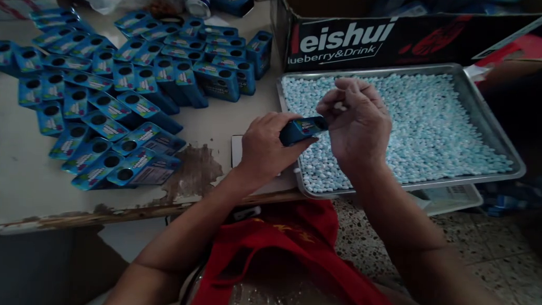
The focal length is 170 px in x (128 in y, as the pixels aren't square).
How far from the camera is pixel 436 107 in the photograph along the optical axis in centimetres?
42.8

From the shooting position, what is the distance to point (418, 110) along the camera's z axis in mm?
416

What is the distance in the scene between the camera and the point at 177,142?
13.90 inches

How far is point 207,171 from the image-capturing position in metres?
0.364

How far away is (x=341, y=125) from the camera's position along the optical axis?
232 millimetres

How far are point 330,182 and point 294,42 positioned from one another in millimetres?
373

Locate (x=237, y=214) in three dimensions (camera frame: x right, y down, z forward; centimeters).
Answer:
(-8.4, 20.6, 42.1)

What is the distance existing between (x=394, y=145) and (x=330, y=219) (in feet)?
0.943

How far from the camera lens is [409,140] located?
15.32 inches

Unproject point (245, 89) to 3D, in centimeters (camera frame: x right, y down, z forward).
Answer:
(-6.0, -19.8, 40.0)

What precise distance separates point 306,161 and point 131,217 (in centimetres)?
37.1

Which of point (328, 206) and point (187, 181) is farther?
point (328, 206)

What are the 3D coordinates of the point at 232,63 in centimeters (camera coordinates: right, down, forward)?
(-7.9, -23.7, 34.2)

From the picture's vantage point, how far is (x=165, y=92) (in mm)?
345

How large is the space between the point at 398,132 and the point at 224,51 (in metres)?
0.451

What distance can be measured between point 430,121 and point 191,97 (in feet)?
1.853

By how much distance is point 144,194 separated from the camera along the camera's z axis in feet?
1.125

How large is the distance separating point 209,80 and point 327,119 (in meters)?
0.261

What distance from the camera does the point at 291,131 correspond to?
0.767 feet
